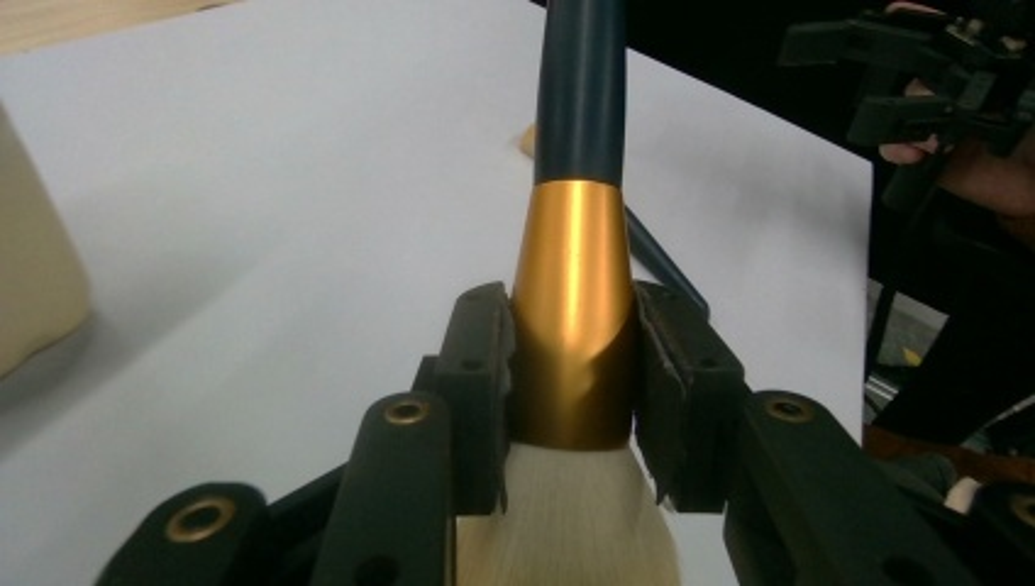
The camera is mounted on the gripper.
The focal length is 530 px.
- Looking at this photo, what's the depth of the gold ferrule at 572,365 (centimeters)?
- That's 7.7 centimeters.
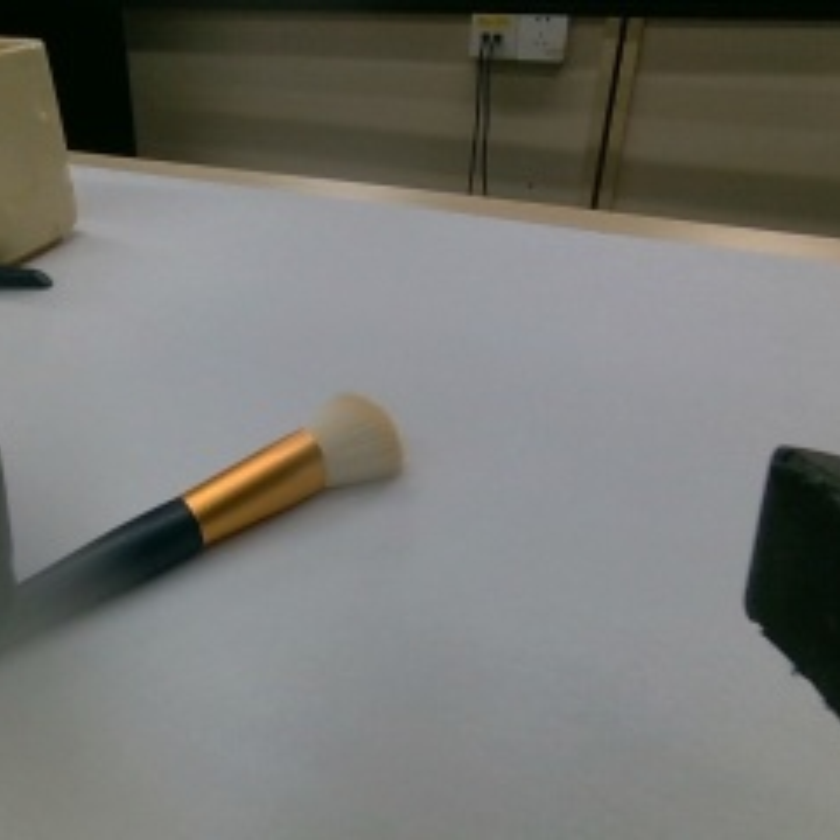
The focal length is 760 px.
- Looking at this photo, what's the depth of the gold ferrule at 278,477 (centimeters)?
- That's 23.6 centimeters.
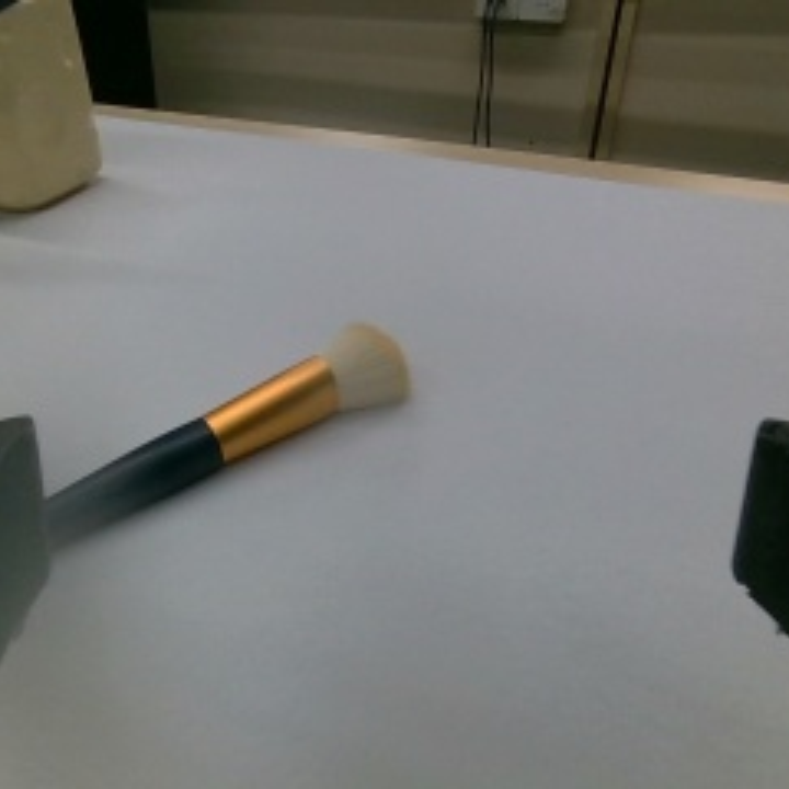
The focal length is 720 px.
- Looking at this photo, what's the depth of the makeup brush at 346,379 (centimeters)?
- That's 24.5 centimeters.
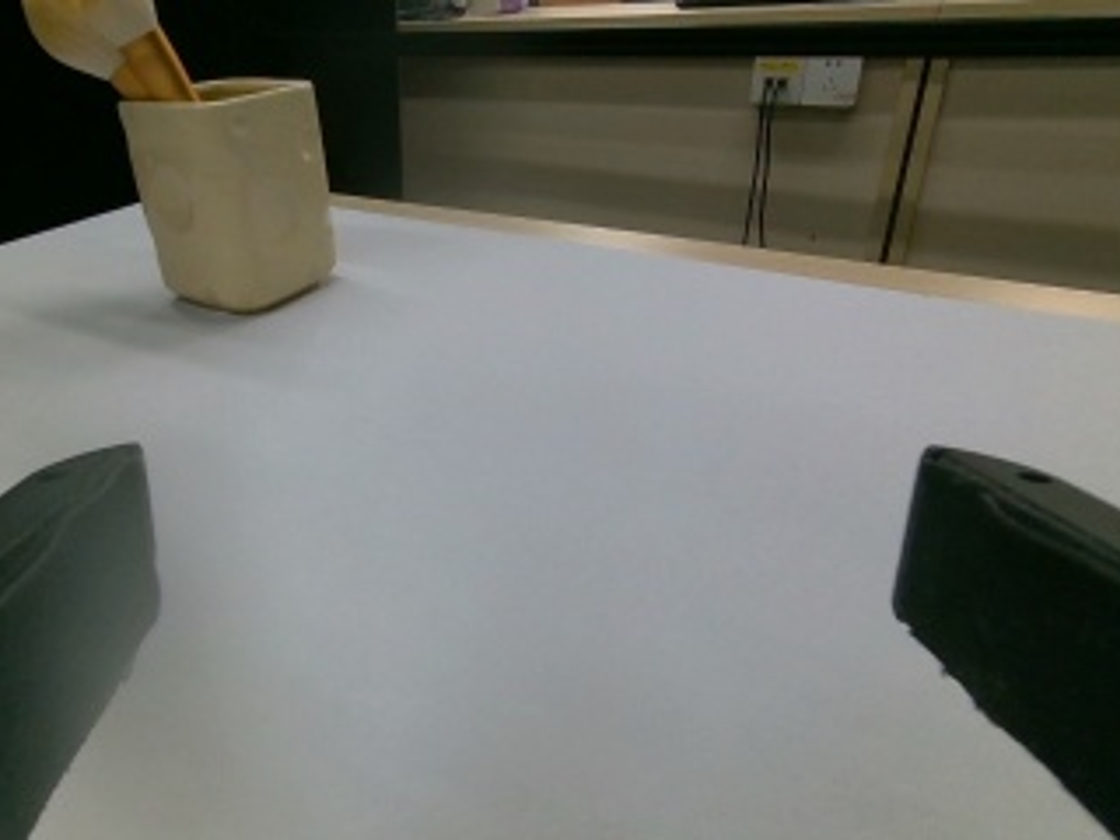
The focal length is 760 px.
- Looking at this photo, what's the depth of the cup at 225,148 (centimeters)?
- That's 36.4 centimeters.
